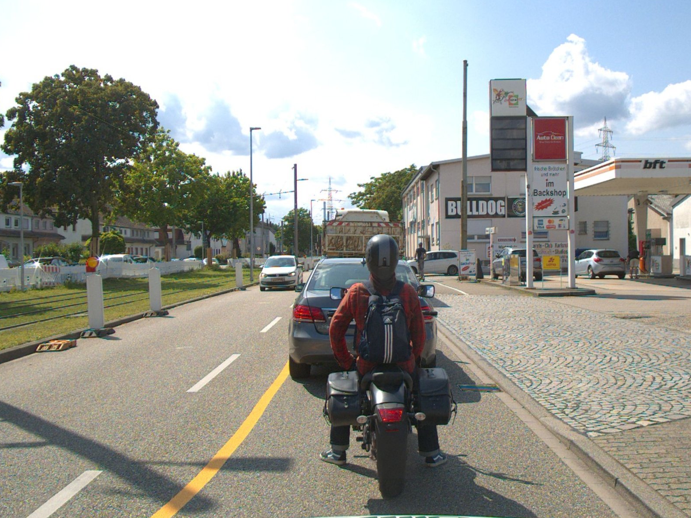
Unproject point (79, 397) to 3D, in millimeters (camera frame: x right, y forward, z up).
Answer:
(-2969, 8012, -1476)

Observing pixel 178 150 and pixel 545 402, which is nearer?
pixel 545 402

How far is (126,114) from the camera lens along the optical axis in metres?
39.8

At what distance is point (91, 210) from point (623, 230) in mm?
42321

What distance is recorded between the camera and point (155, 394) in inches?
316

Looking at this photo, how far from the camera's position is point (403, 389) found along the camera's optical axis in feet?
14.6

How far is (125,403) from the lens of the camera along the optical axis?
24.8 ft

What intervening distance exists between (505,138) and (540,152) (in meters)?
1.36

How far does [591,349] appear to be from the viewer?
1038 centimetres

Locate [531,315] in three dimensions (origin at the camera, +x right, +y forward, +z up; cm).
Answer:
(438, 1637, -127)

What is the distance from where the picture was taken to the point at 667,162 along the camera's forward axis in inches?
1105

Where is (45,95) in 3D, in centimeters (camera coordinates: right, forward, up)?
(-1677, 4012, 872)

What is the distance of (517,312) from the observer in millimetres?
17060

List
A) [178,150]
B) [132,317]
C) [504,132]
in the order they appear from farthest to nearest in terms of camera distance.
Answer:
[178,150]
[504,132]
[132,317]

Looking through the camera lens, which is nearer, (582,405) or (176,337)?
(582,405)

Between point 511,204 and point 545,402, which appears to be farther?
point 511,204

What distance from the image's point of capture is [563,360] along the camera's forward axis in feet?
31.9

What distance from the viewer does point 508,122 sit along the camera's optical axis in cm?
2537

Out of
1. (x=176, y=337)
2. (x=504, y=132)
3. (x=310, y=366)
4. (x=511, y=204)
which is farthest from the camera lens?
(x=511, y=204)

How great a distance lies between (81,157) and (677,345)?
37889 mm

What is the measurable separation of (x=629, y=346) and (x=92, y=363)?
816cm

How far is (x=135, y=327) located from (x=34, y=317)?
520 cm

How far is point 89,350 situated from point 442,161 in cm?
3940
